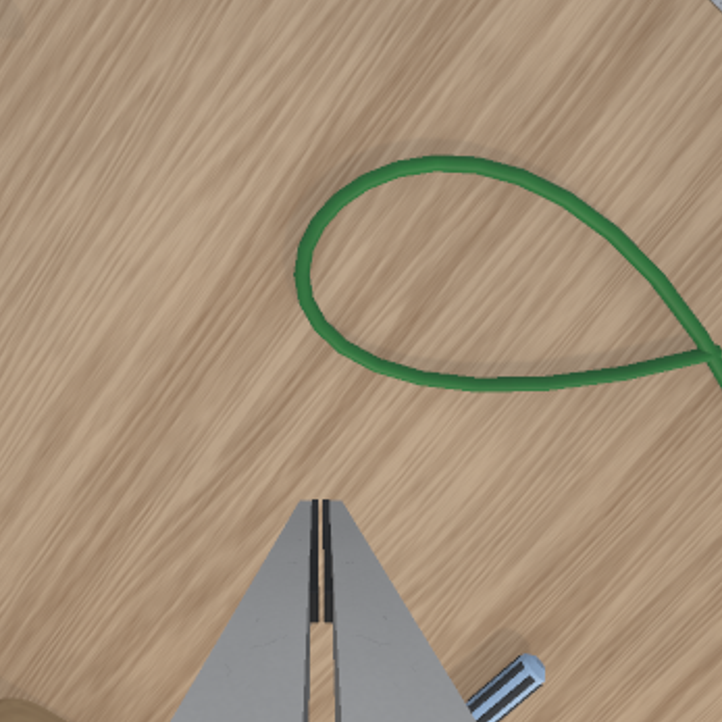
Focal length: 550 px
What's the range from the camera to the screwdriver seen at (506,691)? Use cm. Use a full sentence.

In camera coordinates, the screwdriver seen at (506,691) has a depth of 24.7 cm.

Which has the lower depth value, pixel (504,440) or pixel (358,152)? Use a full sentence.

Measured from the camera, the closer of pixel (504,440) and pixel (358,152) is pixel (358,152).

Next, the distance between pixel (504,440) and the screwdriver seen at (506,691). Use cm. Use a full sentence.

Taking depth into account, pixel (504,440) and the screwdriver seen at (506,691) are 11.1 cm apart.

